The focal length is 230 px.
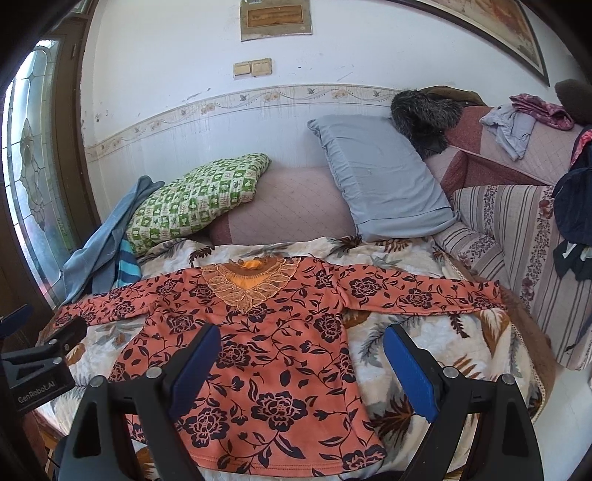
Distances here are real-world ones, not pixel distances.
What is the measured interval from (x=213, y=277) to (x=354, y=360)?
423 millimetres

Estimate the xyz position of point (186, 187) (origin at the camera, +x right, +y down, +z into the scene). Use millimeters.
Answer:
(-403, -260, 710)

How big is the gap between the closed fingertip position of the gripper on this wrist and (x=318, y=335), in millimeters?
310

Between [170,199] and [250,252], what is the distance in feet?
1.161

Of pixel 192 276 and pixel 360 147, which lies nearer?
pixel 192 276

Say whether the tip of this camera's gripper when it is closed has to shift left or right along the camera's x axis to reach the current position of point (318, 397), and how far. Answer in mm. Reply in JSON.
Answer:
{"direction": "right", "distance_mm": 27}

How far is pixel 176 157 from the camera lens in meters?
0.926

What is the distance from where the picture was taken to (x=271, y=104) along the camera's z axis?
2.722 ft

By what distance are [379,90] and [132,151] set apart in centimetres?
129.1

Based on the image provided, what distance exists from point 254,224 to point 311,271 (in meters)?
0.306

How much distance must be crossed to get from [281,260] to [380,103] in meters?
0.855

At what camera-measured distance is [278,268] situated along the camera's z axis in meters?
0.613

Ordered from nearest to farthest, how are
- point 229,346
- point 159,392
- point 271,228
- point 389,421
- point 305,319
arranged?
point 159,392 → point 389,421 → point 229,346 → point 305,319 → point 271,228

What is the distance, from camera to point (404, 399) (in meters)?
0.283

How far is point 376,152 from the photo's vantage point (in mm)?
708

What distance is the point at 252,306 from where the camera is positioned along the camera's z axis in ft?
1.644

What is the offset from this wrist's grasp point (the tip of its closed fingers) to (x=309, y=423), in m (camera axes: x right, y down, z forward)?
(0.012, 0.193, 0.133)

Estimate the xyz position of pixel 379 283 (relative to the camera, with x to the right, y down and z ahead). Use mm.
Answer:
(197, 57, 538)

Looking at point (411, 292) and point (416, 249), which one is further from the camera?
point (416, 249)

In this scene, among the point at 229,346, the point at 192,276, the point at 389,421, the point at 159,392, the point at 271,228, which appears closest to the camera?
the point at 159,392

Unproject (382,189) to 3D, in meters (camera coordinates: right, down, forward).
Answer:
(0.256, -0.222, 0.654)

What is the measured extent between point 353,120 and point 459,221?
1.845 ft

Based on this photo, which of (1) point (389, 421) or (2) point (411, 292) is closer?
(1) point (389, 421)

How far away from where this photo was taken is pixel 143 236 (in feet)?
2.121

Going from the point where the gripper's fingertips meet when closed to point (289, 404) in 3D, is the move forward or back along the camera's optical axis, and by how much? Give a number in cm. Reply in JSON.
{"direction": "forward", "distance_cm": 16.2}

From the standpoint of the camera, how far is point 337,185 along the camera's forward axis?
752mm

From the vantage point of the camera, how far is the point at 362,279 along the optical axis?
21.61 inches
